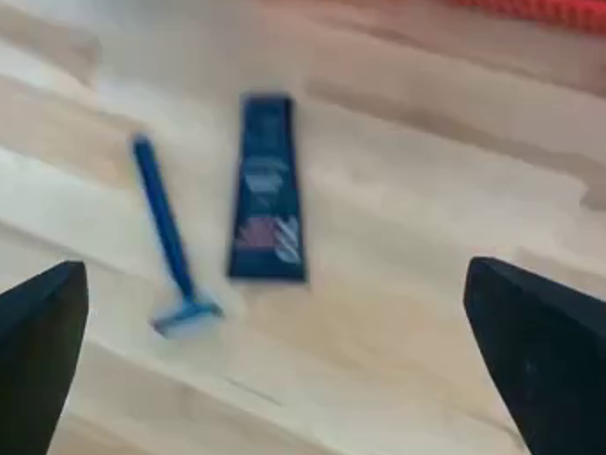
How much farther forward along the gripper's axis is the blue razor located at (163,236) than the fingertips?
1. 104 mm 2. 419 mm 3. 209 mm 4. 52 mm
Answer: 3.
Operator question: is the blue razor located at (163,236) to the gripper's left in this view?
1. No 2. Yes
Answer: 2.
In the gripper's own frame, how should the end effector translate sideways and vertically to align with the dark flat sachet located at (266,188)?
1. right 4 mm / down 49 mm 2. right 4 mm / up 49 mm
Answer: 1.
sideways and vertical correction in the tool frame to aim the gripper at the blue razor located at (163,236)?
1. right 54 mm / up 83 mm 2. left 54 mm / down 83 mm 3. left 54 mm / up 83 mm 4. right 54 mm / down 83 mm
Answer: 2.
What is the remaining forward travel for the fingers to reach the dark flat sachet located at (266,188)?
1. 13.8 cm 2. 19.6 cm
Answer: 2.
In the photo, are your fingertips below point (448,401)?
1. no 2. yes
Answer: 1.
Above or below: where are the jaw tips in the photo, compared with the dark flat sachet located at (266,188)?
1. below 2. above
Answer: 1.
